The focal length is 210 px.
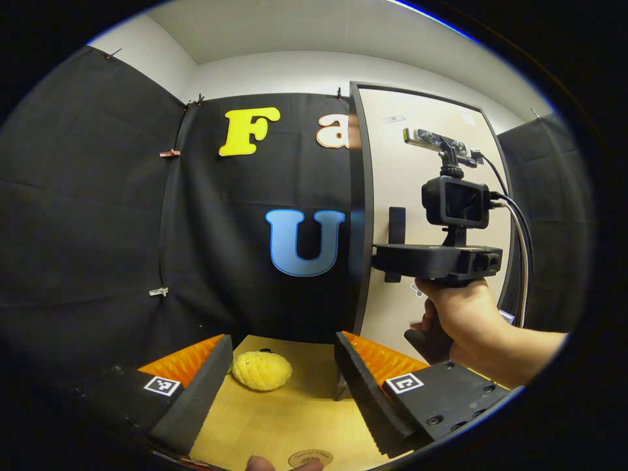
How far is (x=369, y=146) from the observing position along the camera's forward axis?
15.36 inches

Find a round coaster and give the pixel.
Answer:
[311,458]

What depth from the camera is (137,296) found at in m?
0.584

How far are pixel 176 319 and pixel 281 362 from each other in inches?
24.77

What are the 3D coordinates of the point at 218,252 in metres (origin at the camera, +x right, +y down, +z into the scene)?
(-0.412, 0.087, 0.840)

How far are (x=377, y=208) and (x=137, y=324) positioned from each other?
96.2 centimetres

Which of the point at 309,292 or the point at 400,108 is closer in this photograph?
the point at 400,108

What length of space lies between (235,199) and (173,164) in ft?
1.315

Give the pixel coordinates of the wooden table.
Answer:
[288, 418]

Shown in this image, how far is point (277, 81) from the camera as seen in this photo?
2.947ft

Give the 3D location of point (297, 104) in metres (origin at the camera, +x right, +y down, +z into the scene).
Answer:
(-0.053, -0.764, 0.885)

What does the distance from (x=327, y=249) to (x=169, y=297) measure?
0.773 meters

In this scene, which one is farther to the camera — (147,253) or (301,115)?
(301,115)

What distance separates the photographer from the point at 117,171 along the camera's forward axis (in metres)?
0.481

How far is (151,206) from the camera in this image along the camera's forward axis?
27.22 inches

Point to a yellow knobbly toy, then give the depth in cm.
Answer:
(261, 370), 46.8 cm

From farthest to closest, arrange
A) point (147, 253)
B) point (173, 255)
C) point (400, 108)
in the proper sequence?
point (173, 255) > point (147, 253) > point (400, 108)

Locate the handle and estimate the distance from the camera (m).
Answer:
(396, 229), 0.364 m

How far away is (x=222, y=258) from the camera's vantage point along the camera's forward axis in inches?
33.07

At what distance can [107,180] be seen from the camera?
1.450 feet

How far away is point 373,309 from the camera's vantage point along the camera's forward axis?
397 millimetres
